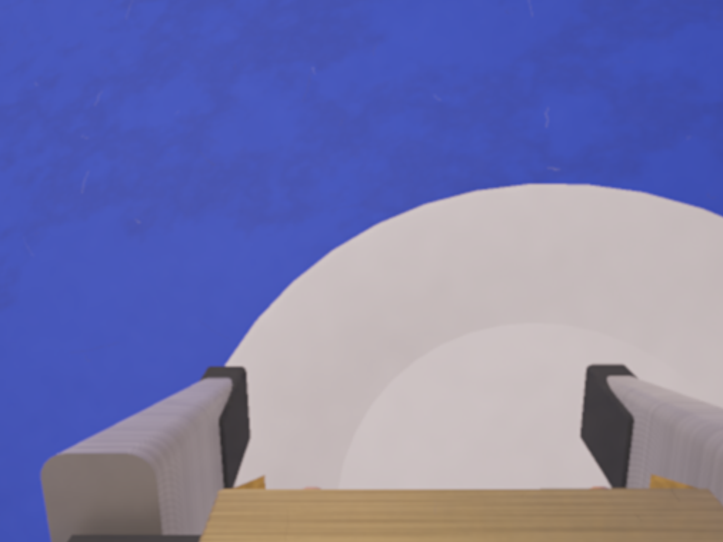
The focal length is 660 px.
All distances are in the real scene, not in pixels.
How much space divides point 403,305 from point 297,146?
103 mm

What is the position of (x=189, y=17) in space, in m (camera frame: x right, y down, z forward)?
(-0.093, -0.137, 0.360)

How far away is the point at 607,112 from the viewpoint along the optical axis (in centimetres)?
26.0

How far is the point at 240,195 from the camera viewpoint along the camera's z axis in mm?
280

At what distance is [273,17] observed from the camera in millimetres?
343

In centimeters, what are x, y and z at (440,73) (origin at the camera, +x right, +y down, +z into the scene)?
(3.5, -8.7, 29.3)

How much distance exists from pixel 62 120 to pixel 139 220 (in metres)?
0.09

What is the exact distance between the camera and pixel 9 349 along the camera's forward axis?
0.862ft

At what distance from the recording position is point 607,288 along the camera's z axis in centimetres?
20.9

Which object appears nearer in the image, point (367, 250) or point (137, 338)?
point (367, 250)

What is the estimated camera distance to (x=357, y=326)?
8.62 inches

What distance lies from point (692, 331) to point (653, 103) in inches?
4.07

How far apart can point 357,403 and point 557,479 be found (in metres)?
0.06

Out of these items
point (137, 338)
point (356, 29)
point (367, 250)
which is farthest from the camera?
point (356, 29)

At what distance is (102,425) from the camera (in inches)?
9.21

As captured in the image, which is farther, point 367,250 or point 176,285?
point 176,285

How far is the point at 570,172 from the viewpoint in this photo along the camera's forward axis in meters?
0.25

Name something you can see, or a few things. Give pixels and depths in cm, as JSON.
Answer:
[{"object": "plate", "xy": [510, 338], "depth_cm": 21.3}]
